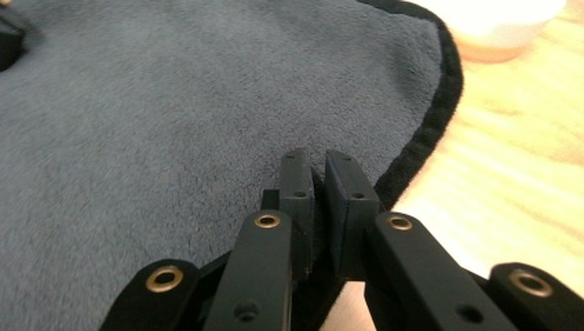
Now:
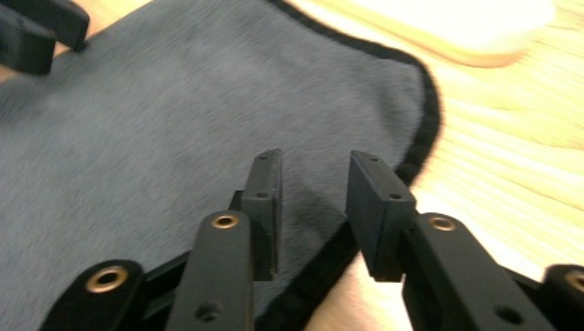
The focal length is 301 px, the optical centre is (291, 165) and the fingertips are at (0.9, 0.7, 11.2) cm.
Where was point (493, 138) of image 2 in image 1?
[489, 148]
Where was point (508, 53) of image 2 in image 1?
[511, 47]
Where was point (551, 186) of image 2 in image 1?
[547, 208]
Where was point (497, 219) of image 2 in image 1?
[489, 245]
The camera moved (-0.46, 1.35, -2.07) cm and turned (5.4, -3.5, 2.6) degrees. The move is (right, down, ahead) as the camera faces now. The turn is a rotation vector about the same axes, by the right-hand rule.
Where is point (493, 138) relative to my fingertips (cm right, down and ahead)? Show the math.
In image 1: (489, 148)
Lens distortion: small
With the camera's turn undone = (489, 148) rotated by (-5.4, 3.5, -2.6) degrees = (516, 167)
Parallax in y = 167 - 138 = 29 px
Pixels from centre = 167 - 165 = 2 px
Depth = (focal length * move down - pixels from centre * move ahead) / parallax = (301 * 1.35 - 2 * (-2.07)) / 29 = (406.35 - (-4.14)) / 29 = 410.49 / 29 = 14.2 cm
Right of the camera = (x - centre x) * depth / focal length = (493 - 291) * 14.2 / 301 = 9.5 cm
Down from the camera = (y - centre y) * depth / focal length = (138 - 165) * 14.2 / 301 = -1.3 cm
From the fingertips = (right, down, depth) - fingertips = (9.5, -1.3, 14.2) - (0.9, 0.7, 11.2) = (8.6, -2.0, 3.0) cm
Between the fingers? no
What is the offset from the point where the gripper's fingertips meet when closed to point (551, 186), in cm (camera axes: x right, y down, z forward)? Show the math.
In image 1: (547, 208)
Lens distortion: small
With the camera's turn undone = (547, 208) rotated by (-5.4, 3.5, -2.6) degrees = (588, 228)
Parallax in y = 228 - 186 = 42 px
Pixels from centre = 228 - 165 = 63 px
Depth = (focal length * move down - pixels from centre * move ahead) / parallax = (301 * 1.35 - 63 * (-2.07)) / 42 = (406.35 - (-130.41)) / 42 = 536.76 / 42 = 12.8 cm
Right of the camera = (x - centre x) * depth / focal length = (551 - 291) * 12.8 / 301 = 11.1 cm
Down from the camera = (y - centre y) * depth / focal length = (186 - 165) * 12.8 / 301 = 0.9 cm
From the fingertips = (right, down, depth) - fingertips = (11.1, 0.9, 12.8) - (0.9, 0.7, 11.2) = (10.2, 0.2, 1.6) cm
Between the fingers? no
